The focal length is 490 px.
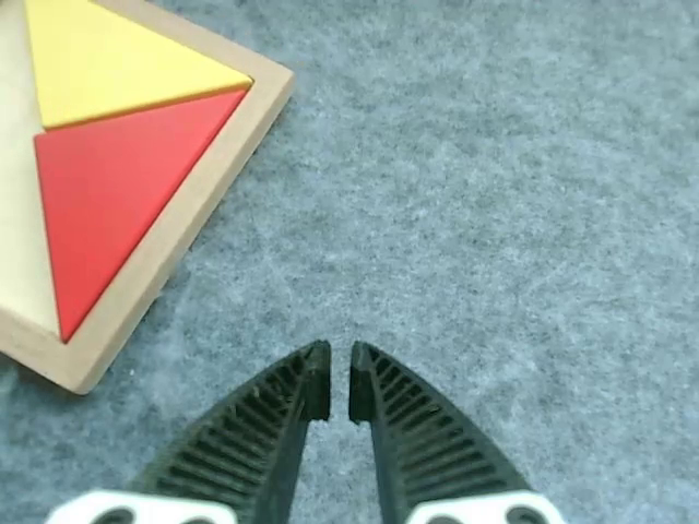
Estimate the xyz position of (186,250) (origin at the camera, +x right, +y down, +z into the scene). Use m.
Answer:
(-0.055, -0.004, 0.155)

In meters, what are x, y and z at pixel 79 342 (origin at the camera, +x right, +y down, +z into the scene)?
(-0.079, 0.022, 0.138)

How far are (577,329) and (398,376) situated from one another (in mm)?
76

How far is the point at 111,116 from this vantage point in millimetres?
160

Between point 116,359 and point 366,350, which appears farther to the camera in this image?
point 116,359

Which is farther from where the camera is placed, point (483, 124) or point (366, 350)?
point (483, 124)

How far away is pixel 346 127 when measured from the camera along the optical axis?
17.5cm

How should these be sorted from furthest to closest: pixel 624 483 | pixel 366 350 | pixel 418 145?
1. pixel 418 145
2. pixel 624 483
3. pixel 366 350

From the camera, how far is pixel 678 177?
176 millimetres

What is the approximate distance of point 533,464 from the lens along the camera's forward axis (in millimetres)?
145

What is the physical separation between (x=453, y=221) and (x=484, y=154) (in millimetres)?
28

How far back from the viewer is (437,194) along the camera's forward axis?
0.169 metres

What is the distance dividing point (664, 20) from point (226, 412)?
221 mm

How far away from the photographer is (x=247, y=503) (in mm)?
79

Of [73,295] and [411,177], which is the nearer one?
[73,295]

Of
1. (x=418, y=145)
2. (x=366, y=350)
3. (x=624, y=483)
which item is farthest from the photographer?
(x=418, y=145)

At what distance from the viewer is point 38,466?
136 millimetres

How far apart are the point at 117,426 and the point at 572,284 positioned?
146mm

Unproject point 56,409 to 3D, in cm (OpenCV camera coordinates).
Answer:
(-8.7, 4.2, 14.1)

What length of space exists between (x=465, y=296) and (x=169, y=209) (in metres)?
0.097

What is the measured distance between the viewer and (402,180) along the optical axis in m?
0.170

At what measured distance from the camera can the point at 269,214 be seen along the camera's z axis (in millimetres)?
163

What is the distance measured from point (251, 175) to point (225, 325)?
2.03 inches
